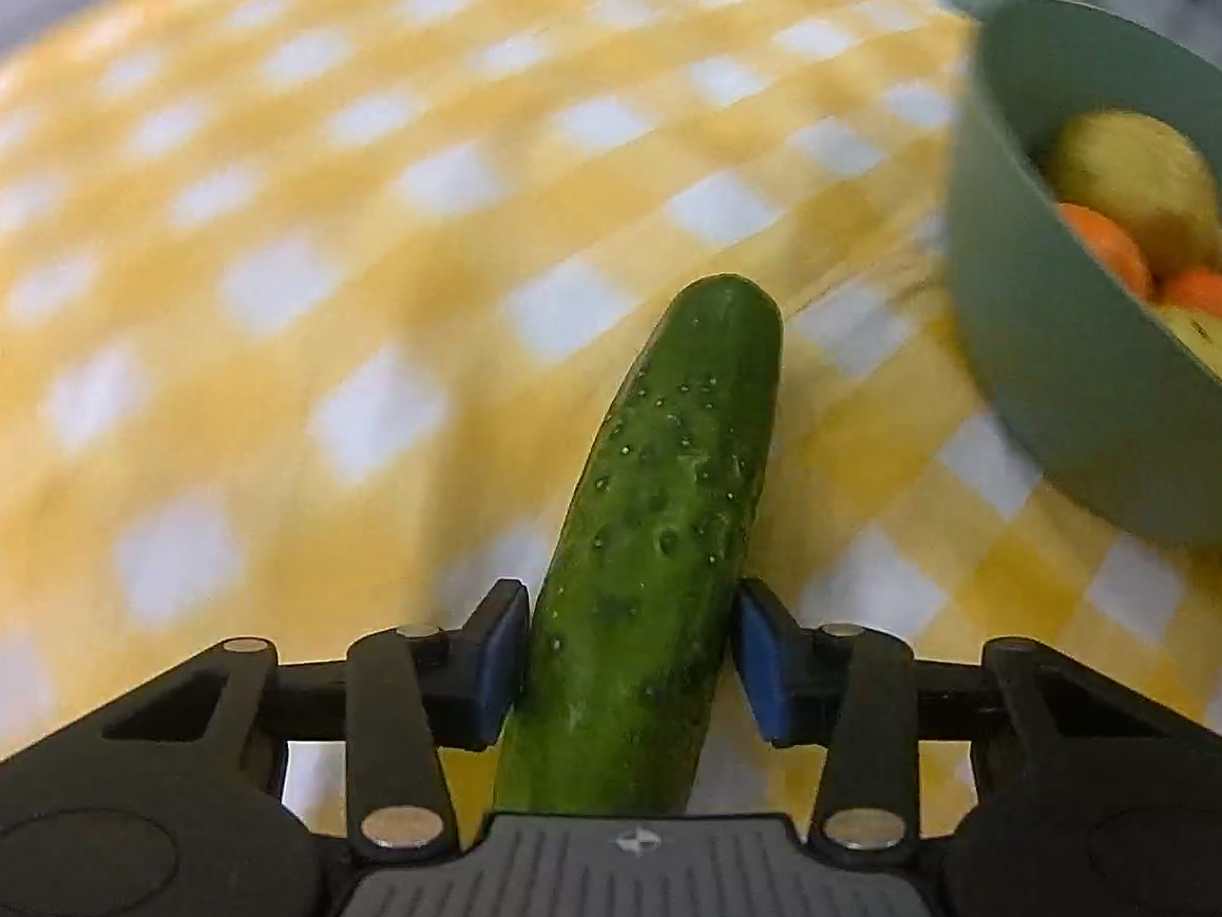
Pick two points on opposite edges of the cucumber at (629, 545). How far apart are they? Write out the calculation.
True span ≈ 3.3 cm
Endpoints: (561, 528), (741, 575)
Span in pixels = √((741 - 561)² + (575 - 528)²) = 186 px
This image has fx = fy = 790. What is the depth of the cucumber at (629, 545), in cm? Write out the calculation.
Depth = focal length · true span / span in pixels = 790 · 3.3 / 186 = 14.0 cm
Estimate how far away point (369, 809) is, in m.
0.062
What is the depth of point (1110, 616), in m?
0.179
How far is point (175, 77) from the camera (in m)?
0.259
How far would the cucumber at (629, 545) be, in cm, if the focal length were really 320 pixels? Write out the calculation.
Depth = focal length · true span / span in pixels = 320 · 3.3 / 186 = 5.7 cm
